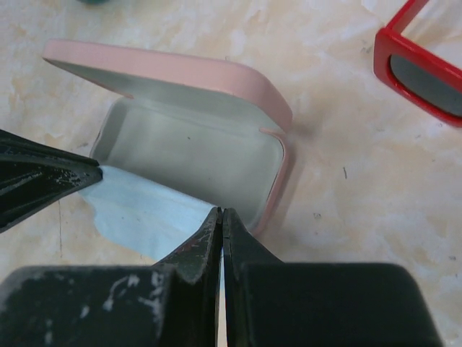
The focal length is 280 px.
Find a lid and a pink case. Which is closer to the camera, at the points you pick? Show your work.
Lid: pixel (133, 72), depth ≈ 13.9 cm
Pink case: pixel (198, 126), depth ≈ 21.8 cm
Depths: 13.9 < 21.8
Answer: lid
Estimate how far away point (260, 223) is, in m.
0.17
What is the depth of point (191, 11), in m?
0.25
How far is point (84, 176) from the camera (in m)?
0.20
